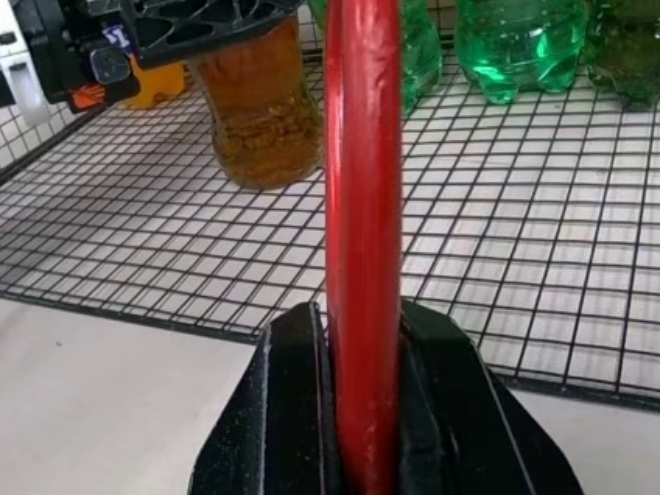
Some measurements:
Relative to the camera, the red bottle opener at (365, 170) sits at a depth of 58 millimeters.
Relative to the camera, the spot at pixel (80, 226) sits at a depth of 307 millimeters.
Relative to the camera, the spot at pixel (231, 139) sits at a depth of 282 millimeters.
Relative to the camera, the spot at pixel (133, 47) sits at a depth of 202 millimeters.
